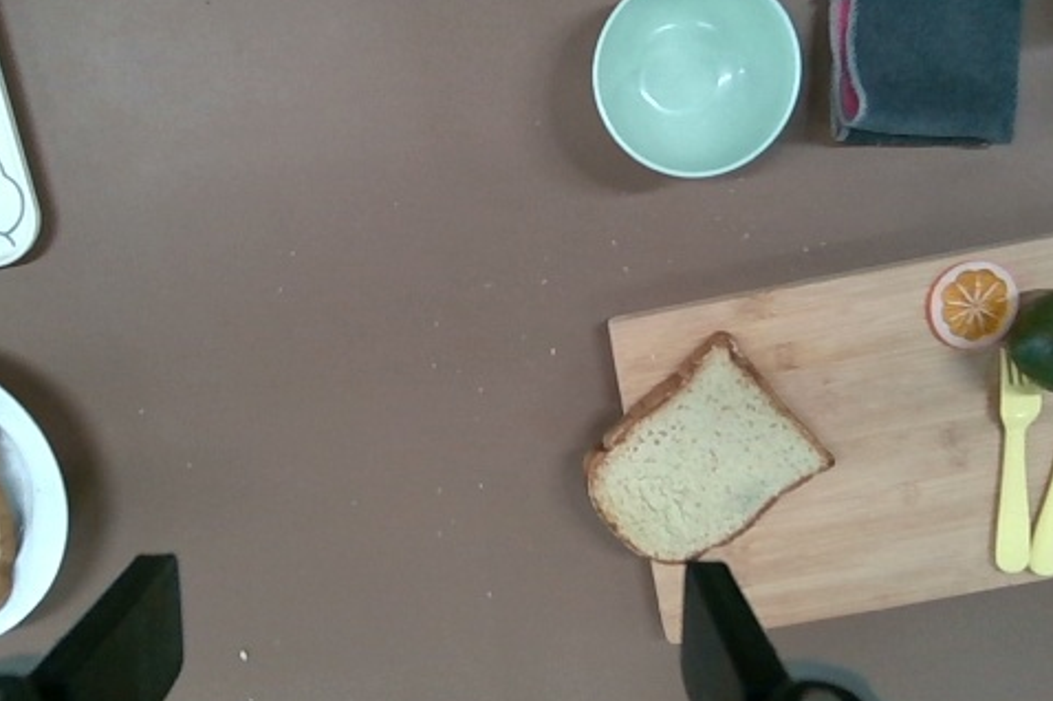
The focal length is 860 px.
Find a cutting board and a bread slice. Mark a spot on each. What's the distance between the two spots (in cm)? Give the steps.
Cutting board: at (891, 530), depth ≈ 58.1 cm
Bread slice: at (708, 448), depth ≈ 55.4 cm
Offset across the image ≈ 14.7 cm
Depth offset = 58.1 - 55.4 = 2.7 cm
Straight-line distance = sqrt(offset across the image^2 + depth offset^2) = sqrt(14.7^2 + 2.7^2) = 14.9 cm
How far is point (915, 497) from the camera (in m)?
0.576
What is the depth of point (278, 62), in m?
0.551
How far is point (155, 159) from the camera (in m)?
0.564
